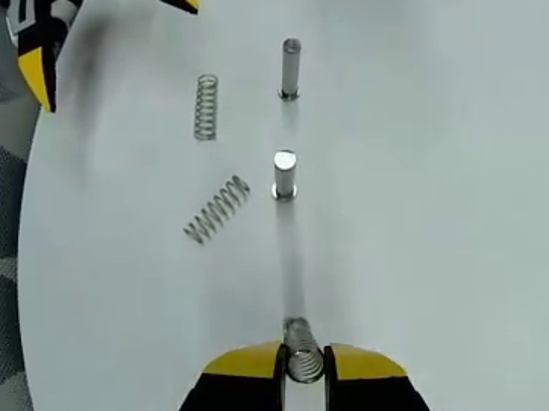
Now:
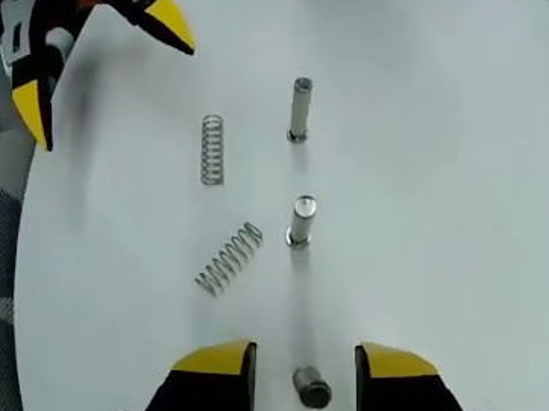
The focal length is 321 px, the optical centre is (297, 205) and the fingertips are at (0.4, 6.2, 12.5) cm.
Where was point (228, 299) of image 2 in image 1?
[215, 248]
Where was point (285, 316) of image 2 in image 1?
[271, 268]
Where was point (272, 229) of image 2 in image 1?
[259, 183]
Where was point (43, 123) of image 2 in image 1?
[47, 87]
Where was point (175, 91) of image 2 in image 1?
[175, 53]
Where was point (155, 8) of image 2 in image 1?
out of view
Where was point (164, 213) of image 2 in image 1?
[159, 167]
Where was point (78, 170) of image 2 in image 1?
[81, 131]
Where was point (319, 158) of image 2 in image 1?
[309, 116]
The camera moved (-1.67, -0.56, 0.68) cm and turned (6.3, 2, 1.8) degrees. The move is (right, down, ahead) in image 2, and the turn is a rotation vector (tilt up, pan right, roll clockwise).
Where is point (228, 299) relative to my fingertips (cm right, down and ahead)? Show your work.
Match in image 1: (215, 248)
Lens distortion: small
Corrected for the turn = (215, 248) rotated by (-6.3, -2, -1.8) degrees = (203, 288)
Parallax in x = 203 - 228 = -25 px
Pixels from centre = 203 - 297 = -94 px
Depth = (focal length · move right - pixels from centre · move ahead) / parallax = (321 · (-1.67) - (-94) · 0.68) / (-25) = (-536.07 - (-63.92)) / (-25) = -472.15 / (-25) = 18.9 cm
Right of the camera ≈ -4.3 cm
Down from the camera ≈ 5.8 cm
From the fingertips = (right, down, depth) - fingertips = (-4.3, 5.8, 18.9) - (0.4, 6.2, 12.5) = (-4.7, -0.4, 6.4) cm
Between the fingers? no
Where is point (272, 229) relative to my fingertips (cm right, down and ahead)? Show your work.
Match in image 1: (259, 183)
Lens distortion: small
Corrected for the turn = (259, 183) rotated by (-6.3, -2, -1.8) degrees = (248, 220)
Parallax in x = 248 - 272 = -24 px
Pixels from centre = 248 - 297 = -49 px
Depth = (focal length · move right - pixels from centre · move ahead) / parallax = (321 · (-1.67) - (-49) · 0.68) / (-24) = (-536.07 - (-33.32)) / (-24) = -502.75 / (-24) = 20.9 cm
Right of the camera = (x - centre x) · depth / focal length = (272 - 297) · 20.9 / 321 = -1.6 cm
Down from the camera = (y - centre y) · depth / focal length = (229 - 205) · 20.9 / 321 = 1.6 cm
From the fingertips = (right, down, depth) - fingertips = (-1.6, 1.6, 20.9) - (0.4, 6.2, 12.5) = (-2.0, -4.6, 8.4) cm
Between the fingers? no
